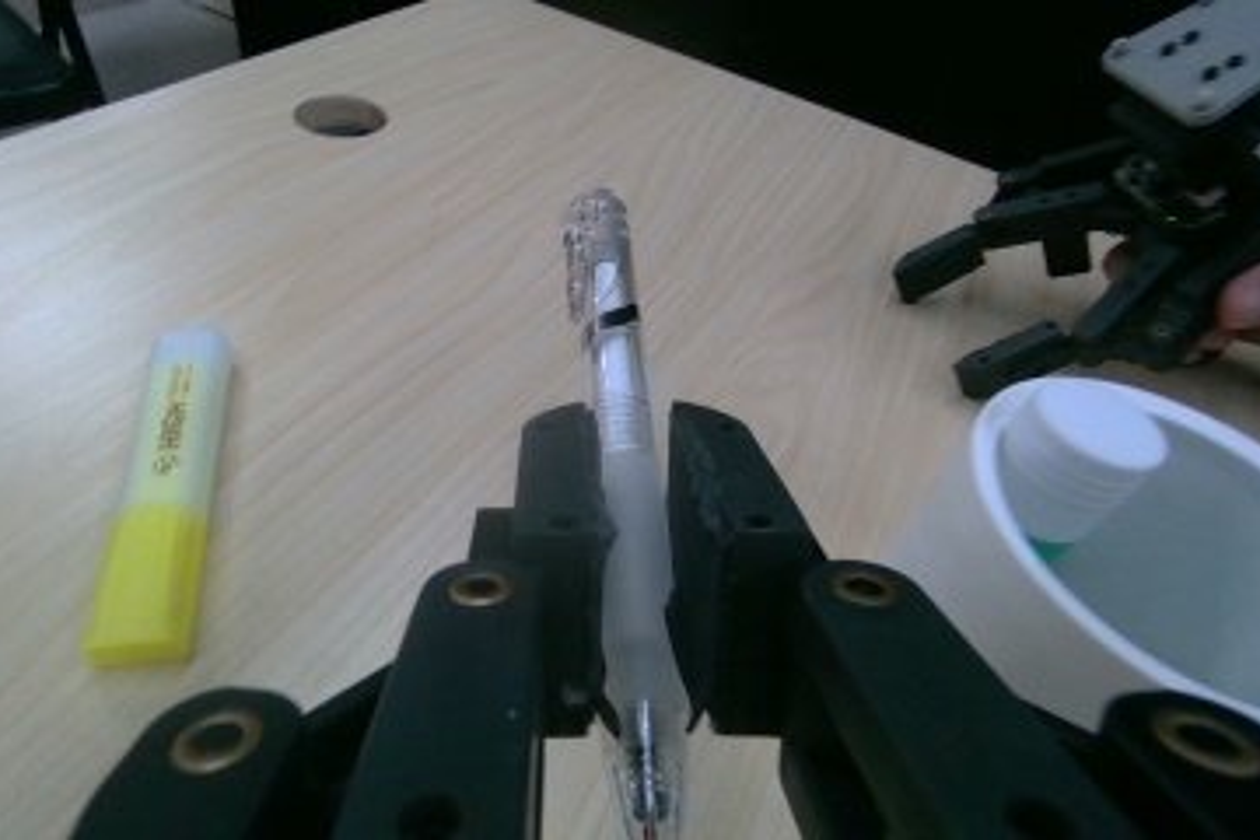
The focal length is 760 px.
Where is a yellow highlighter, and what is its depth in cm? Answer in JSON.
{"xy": [141, 631], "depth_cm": 18.7}
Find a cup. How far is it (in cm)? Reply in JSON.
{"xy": [1160, 603], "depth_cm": 18.7}
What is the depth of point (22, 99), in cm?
85.3
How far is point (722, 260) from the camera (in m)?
0.365
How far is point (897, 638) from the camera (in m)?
0.064
